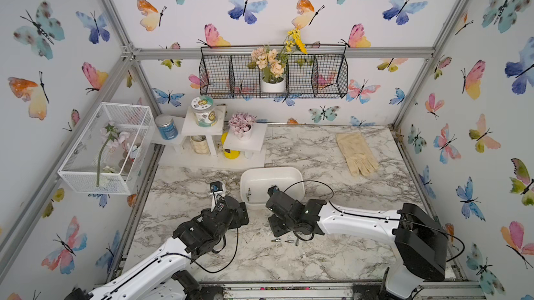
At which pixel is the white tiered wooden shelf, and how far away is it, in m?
(194, 146), 1.065 m
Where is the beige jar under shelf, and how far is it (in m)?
(200, 144), 1.054 m
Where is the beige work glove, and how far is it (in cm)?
(360, 160), 108.9 cm
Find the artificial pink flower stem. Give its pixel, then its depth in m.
(111, 135), 0.757 m
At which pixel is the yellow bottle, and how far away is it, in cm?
(231, 154), 105.2 cm
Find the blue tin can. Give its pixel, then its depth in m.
(168, 129), 0.924 m
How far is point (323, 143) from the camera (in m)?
1.17
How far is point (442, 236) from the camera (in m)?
0.48
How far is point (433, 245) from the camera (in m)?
0.47
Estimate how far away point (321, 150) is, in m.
1.14
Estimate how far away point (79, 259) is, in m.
0.71
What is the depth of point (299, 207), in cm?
66.2
